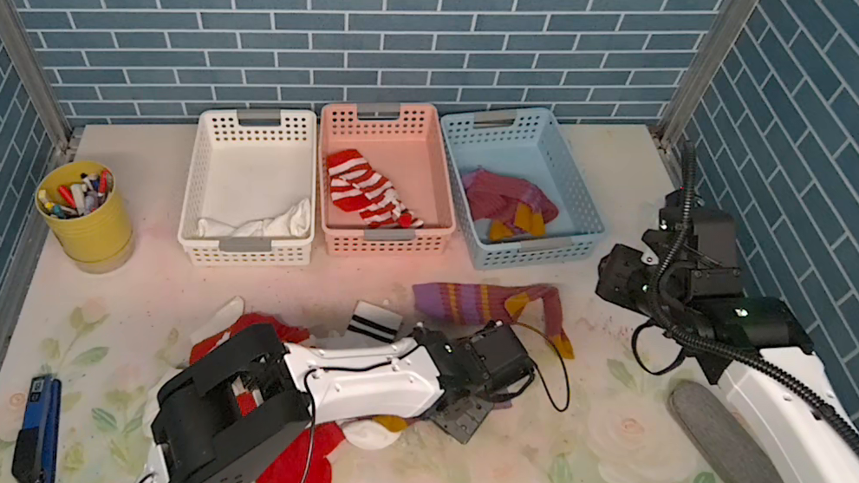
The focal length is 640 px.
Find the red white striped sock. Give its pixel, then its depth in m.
(365, 190), 1.072 m
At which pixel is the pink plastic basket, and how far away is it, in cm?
(385, 191), 107.4 cm
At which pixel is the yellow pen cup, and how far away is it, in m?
(78, 200), 0.965 m
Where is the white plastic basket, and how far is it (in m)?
(246, 196), 1.139 m
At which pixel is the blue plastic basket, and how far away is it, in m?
(524, 200), 1.037 m
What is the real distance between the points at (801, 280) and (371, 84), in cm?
74.0
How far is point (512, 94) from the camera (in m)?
1.20
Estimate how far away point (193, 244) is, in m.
1.00
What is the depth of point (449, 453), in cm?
85.8
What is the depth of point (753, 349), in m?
0.52
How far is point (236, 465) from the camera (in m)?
0.48
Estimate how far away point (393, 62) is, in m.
1.15
